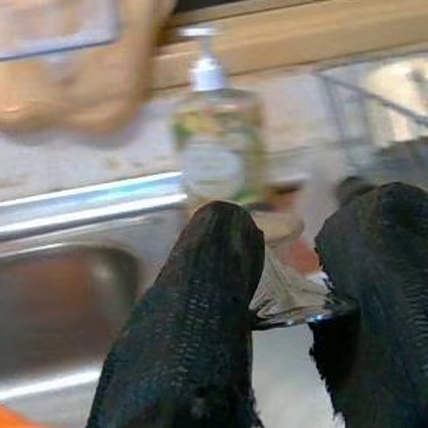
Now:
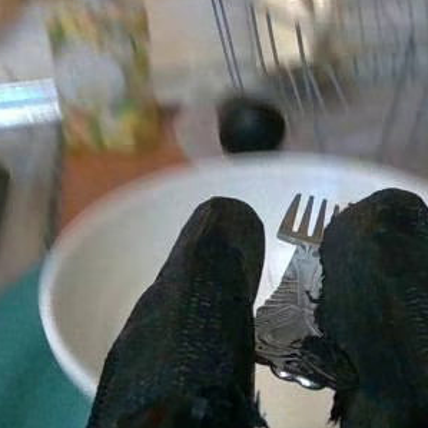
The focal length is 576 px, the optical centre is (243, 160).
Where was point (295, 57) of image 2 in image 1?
[410, 134]
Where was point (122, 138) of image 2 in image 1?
hidden
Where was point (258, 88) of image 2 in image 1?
[374, 165]
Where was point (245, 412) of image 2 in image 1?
on the gripper
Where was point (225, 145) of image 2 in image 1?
hidden
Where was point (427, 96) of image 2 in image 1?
out of view
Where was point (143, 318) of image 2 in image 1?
on the gripper
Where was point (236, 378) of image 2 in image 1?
on the gripper
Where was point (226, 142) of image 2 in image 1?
hidden
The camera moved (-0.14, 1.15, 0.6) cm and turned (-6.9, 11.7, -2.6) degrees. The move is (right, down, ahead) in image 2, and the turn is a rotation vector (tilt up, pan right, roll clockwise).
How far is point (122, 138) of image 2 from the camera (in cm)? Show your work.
In image 1: hidden, so can't triangulate
Estimated depth ≈ 47.2 cm
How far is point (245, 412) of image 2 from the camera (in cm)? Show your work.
In image 1: it moves with the camera, so can't triangulate
Estimated depth ≈ 6.1 cm
